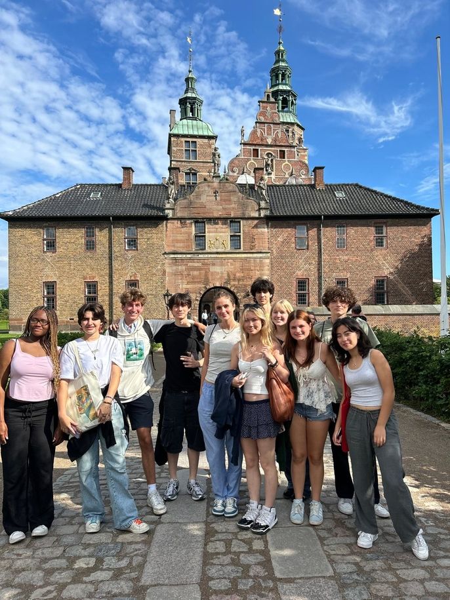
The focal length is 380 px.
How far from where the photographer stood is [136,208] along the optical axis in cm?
2562

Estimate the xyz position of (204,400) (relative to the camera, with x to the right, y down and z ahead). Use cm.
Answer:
(-21, 107, 404)

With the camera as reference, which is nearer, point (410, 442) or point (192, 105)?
point (410, 442)

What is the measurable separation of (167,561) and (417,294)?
2588 centimetres

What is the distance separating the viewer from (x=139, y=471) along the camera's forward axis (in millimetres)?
5176

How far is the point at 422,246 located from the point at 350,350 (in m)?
25.3

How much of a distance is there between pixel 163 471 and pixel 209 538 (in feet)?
6.47

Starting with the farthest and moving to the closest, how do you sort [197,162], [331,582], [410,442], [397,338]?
[197,162]
[397,338]
[410,442]
[331,582]

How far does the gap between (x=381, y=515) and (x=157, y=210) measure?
23.9m

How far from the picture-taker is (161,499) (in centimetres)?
409

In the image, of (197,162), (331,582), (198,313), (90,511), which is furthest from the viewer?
(197,162)

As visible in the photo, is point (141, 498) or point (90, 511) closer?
point (90, 511)

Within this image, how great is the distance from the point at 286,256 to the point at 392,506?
2292 cm

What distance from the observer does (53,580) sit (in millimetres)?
2926

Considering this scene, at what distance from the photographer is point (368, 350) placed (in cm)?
336

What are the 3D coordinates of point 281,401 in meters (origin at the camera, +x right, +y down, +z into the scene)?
(0.52, 0.94, 3.52)

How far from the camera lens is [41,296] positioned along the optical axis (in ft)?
81.8

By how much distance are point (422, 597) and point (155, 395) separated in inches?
326

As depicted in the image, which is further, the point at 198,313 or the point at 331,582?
the point at 198,313

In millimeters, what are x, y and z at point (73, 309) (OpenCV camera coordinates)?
(-9908, 602, 24891)

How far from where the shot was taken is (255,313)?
12.0 feet

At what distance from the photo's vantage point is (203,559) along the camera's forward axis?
3143 millimetres

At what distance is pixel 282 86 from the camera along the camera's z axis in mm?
60594
